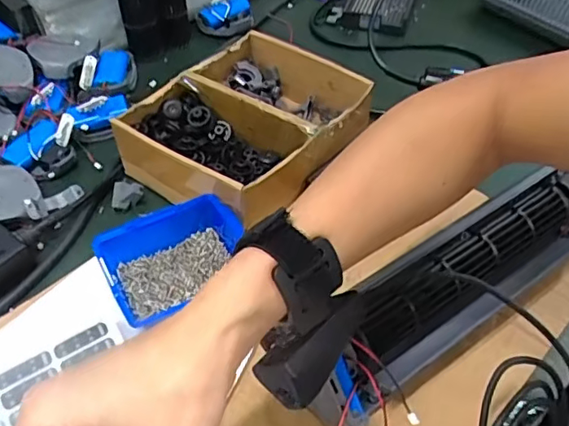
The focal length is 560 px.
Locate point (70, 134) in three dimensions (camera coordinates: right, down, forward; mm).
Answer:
(-223, -82, 578)

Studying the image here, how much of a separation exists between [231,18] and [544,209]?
1.591ft

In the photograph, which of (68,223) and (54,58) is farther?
(54,58)

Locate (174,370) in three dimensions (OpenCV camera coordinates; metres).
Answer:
(-0.045, 0.065, 0.229)

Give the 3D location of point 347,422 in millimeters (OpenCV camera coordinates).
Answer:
(40, 132, 353)

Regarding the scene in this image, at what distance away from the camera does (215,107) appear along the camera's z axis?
573 millimetres

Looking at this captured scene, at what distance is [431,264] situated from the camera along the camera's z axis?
0.412 meters

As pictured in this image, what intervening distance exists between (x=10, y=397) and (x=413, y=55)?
608 millimetres

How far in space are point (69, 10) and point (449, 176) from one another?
21.61 inches

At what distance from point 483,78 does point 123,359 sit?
251 mm

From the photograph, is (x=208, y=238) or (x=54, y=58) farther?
(x=54, y=58)

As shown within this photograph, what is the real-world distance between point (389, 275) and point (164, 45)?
18.41 inches

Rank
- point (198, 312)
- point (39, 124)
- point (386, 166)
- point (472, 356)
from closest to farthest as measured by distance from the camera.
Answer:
point (198, 312) < point (386, 166) < point (472, 356) < point (39, 124)

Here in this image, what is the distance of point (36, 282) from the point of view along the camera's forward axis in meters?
0.482

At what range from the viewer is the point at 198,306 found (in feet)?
0.815

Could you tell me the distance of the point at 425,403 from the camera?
39.8cm

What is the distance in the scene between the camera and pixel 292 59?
60.3cm

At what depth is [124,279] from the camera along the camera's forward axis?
1.501ft

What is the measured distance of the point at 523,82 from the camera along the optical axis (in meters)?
0.307

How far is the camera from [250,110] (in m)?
0.543

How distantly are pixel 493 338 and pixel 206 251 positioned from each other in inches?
9.55

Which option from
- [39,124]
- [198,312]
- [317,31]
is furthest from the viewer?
[317,31]

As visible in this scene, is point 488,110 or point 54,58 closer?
point 488,110
